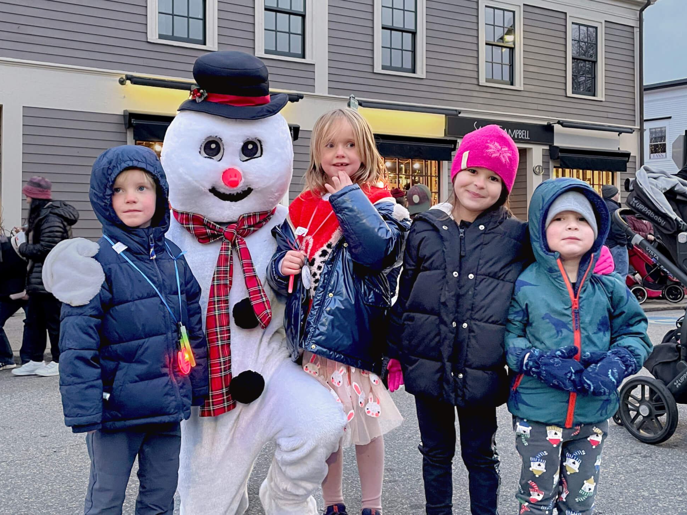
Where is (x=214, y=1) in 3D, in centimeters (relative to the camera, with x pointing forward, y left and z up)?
(1160, 222, 441)

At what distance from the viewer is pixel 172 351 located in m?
2.66

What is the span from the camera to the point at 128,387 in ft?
8.29

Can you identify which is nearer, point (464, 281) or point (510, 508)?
point (464, 281)

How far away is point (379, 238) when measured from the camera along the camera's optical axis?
9.06ft

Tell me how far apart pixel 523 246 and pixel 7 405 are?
15.9 ft

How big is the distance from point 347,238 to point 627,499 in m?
2.26

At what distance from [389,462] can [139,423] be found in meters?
2.17

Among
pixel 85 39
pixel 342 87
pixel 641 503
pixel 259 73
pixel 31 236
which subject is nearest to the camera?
pixel 259 73

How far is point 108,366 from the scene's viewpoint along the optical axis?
8.29ft

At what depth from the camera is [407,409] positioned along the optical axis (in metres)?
5.59

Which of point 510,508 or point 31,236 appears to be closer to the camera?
point 510,508

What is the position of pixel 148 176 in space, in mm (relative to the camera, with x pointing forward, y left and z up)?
(2741, 792, 329)

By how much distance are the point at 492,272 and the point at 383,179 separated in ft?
2.37

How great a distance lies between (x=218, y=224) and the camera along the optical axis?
305cm

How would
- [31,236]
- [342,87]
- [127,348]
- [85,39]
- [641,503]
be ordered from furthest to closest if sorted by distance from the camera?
1. [342,87]
2. [85,39]
3. [31,236]
4. [641,503]
5. [127,348]

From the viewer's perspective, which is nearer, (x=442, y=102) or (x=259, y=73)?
(x=259, y=73)

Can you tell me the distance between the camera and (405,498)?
3685mm

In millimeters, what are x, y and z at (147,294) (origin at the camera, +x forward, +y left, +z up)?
(2639, 769, -144)

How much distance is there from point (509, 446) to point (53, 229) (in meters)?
4.88

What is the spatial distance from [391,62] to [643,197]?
386 inches

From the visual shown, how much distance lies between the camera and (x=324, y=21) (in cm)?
1268

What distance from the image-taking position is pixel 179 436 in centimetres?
276
